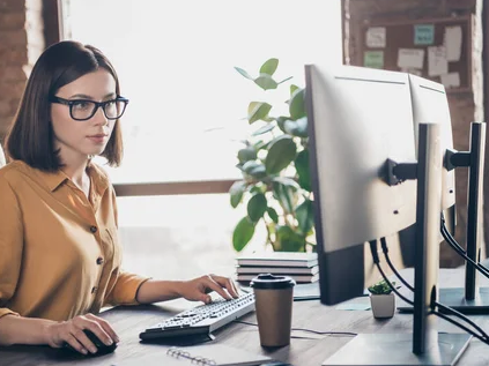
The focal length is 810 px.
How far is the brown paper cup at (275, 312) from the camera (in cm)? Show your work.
Edges: (272, 274), (267, 350)
Physical size ≈ 13.3 cm
Size in the image = √((272 − 267)² + (350 − 274)²) = 76 px
Depth = focal length × physical size / size in the image = 810 × 13.3 / 76 = 141.8 cm
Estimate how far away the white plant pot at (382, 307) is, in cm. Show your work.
Edges: (382, 294), (382, 319)
Physical size ≈ 5.1 cm
Size in the image = 319 − 294 = 25 px
Depth = focal length × physical size / size in the image = 810 × 5.1 / 25 = 165.2 cm
